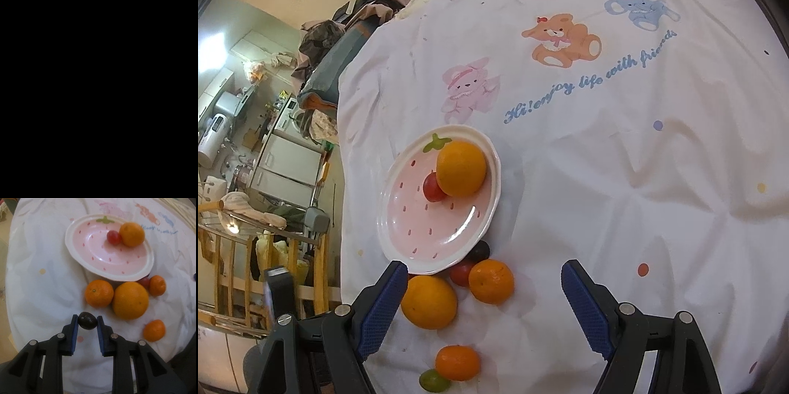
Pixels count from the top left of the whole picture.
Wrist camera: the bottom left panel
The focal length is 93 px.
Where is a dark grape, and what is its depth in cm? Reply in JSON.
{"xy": [87, 322], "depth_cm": 10.8}
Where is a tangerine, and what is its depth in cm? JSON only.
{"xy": [99, 293], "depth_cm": 12.9}
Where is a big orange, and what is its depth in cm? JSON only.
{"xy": [130, 300], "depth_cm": 11.8}
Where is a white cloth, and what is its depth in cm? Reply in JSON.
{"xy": [38, 294], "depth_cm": 13.4}
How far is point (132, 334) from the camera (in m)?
0.14
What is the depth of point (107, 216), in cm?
17.8
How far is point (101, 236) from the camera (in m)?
0.19
